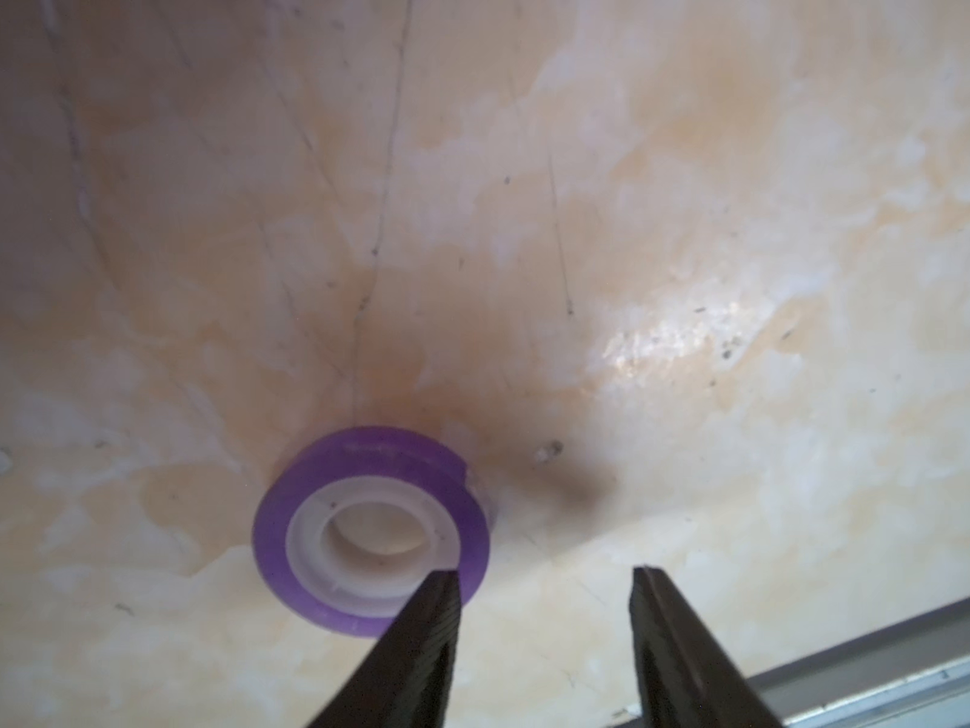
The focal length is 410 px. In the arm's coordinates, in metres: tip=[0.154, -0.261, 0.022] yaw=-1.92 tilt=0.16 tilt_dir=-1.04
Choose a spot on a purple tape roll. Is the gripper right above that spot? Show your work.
Purple tape roll: at (361, 458)
Going straight down, the gripper lands at: (535, 538)
Error right in the picture ≈ -0.039 m
Error up in the picture ≈ 0.028 m
Picture right, in the arm's axes = (cos(yaw), sin(yaw)) = (cos(-1.92), sin(-1.92)) = (-0.342, -0.940)
Picture up, in the arm's axes = (-sin(yaw), cos(yaw)) = (0.940, -0.342)
Move = error right · picture right + error up · picture up = -0.039 · (-0.342, -0.940) + 0.028 · (0.940, -0.342) = (0.040, 0.027) m
Target = tip + move = (0.154, -0.261) + (0.040, 0.027) = (0.194, -0.234) m
Distance to move = √(0.040² + 0.027²) = 0.048 m
Lined up (within 0.02 m)? 0.048 ≥ 0.02, so no
